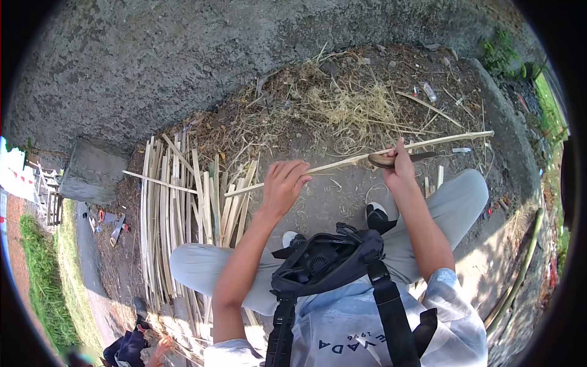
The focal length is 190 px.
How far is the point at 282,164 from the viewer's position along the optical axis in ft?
1.355

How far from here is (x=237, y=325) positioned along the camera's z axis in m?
0.287

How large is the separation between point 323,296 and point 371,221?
1.421ft

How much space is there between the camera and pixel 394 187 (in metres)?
0.342

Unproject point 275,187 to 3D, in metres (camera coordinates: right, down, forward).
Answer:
(-0.024, 0.007, 0.400)

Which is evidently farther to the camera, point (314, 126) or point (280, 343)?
point (314, 126)

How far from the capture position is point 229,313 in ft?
0.977

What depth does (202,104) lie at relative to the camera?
1013 millimetres

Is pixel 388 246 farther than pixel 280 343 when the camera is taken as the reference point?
Yes

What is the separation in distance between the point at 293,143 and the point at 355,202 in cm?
40.1

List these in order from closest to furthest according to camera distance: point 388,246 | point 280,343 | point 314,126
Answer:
1. point 280,343
2. point 388,246
3. point 314,126

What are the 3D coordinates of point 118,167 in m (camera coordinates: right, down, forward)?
(-1.325, -0.127, 1.034)

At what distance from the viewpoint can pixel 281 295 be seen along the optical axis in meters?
0.280

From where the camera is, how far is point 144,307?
2.970ft

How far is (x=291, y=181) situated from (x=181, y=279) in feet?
1.204

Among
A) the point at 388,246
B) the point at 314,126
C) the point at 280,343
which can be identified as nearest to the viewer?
the point at 280,343

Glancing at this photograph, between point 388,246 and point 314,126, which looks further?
point 314,126

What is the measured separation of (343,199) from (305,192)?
0.171 m

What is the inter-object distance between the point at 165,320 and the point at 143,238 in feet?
2.107

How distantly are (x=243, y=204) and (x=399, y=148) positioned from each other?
2.400ft

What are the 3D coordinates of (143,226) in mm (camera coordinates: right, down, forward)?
(-963, 288, 973)

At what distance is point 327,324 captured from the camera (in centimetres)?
25.7

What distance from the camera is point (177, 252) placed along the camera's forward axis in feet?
1.279
